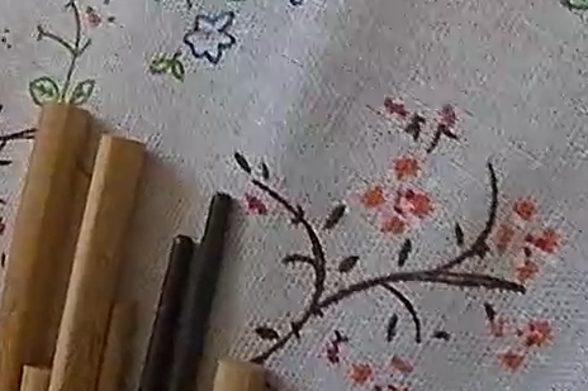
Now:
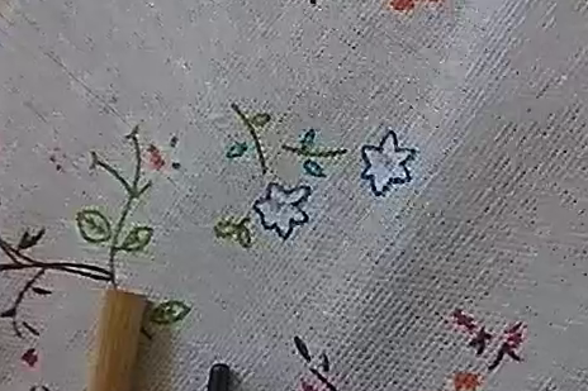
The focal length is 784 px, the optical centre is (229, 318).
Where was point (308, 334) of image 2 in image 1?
[246, 147]
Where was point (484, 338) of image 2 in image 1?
[418, 122]
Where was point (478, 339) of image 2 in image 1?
[412, 124]
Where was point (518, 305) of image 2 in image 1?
[447, 85]
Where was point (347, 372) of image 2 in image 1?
[288, 177]
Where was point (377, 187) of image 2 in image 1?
out of view
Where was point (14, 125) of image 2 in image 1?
out of view
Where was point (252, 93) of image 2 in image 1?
out of view
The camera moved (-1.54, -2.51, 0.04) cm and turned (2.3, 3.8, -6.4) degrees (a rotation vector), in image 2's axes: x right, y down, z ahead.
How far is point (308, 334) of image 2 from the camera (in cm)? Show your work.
Match in image 1: (246, 147)
Lens distortion: small
Without the rotation = (246, 147) rotated by (-2.3, -3.8, 6.4) degrees = (211, 180)
Shift in y = 180 − 334 = -154 px
Pixels from centre = 180 − 318 = -138 px
Depth = (focal length × move down − pixels from centre × move ahead) ÷ shift = (784 × (-2.51) − (-138) × 0.04) ÷ (-154) = (-1967.84 − (-5.52)) ÷ (-154) = -1962.32 ÷ (-154) = 12.7 cm
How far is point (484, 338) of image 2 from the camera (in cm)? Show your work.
Match in image 1: (418, 122)
Lens distortion: too large to triangulate
Estimated depth ≈ 11.5 cm
